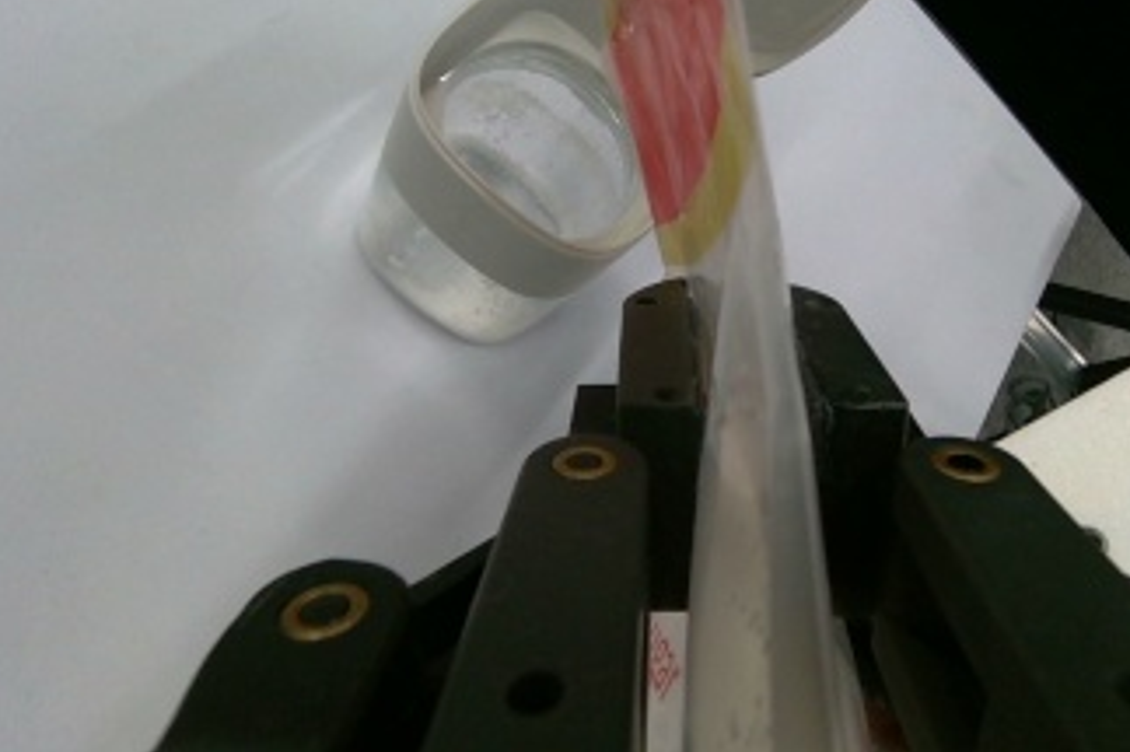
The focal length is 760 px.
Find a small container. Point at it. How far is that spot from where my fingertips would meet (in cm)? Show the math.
Where the fingertips would meet: pixel (718, 349), depth ~ 11.2 cm
Small container: pixel (509, 208), depth ~ 18.5 cm
Forward = object depth - fingertip depth = 18.5 - 11.2 = 7.3 cm
Right of the fingertips ~ -4.4 cm
Down from the fingertips ~ -3.3 cm
Distance = sqrt(forward**2 + right**2 + down**2) = sqrt(7.3**2 + (-4.4)**2 + (-3.3)**2) = 9.1 cm
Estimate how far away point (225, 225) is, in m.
0.250
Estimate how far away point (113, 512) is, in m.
0.219
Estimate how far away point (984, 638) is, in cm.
5.8
